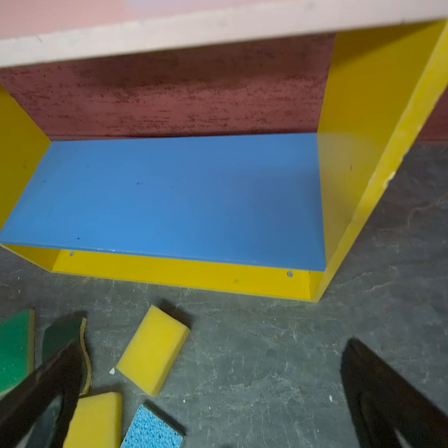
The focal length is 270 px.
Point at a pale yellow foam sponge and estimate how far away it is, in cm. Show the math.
Location: (150, 355)
Endpoints: (132, 339), (173, 362)
Size in the image = sqrt((173 - 132)^2 + (362 - 339)^2) = 47 px
Actual size ≈ 7.3 cm
Distance = focal length * actual size / size in the image = 270 * 7.3 / 47 = 41.9 cm
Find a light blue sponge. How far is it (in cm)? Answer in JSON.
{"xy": [150, 433], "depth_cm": 36.5}
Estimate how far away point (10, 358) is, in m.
0.448
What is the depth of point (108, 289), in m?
0.499
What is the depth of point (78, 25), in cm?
12.4
